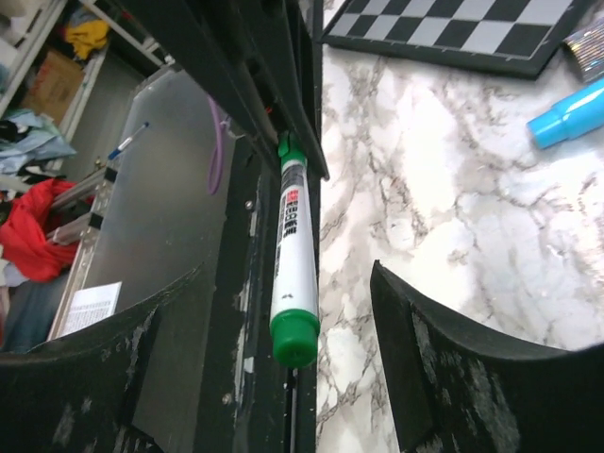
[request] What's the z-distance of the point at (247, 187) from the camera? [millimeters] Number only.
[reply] 521
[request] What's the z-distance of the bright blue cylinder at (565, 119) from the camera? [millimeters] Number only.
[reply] 279
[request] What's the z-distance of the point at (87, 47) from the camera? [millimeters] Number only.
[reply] 2254
